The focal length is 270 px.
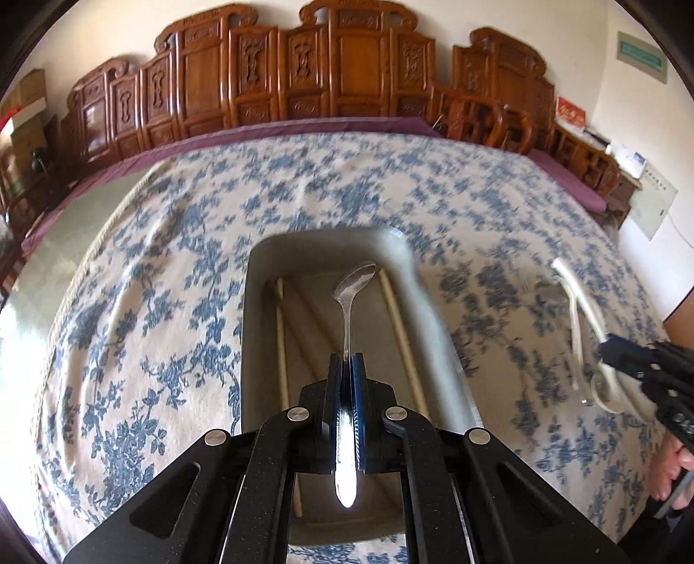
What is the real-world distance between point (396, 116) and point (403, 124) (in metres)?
0.122

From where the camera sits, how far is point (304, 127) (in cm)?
87.6

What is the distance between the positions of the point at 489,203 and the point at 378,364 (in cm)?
32.6

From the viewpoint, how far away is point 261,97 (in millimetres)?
884

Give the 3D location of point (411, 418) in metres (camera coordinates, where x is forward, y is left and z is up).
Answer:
(0.077, -0.021, -0.039)

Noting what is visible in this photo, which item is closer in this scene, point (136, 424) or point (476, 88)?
point (136, 424)

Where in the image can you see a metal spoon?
(355, 281)

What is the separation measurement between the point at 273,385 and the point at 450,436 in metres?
0.136

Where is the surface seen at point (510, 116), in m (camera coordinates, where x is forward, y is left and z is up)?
(0.622, -0.554, 0.603)

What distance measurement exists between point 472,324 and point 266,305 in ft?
0.590

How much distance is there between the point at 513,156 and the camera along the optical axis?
21.81 inches

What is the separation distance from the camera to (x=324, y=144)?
46.7 centimetres

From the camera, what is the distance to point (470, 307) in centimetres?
23.3

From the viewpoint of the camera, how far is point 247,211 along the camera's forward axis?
1.038 ft

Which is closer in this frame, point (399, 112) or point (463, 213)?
point (463, 213)

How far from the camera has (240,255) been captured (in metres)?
0.265

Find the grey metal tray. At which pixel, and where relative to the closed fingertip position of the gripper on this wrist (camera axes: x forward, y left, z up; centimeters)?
[254, 313], offset (4.7, 6.4, 2.2)

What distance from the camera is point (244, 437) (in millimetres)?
74

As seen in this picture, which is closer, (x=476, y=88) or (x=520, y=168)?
(x=520, y=168)
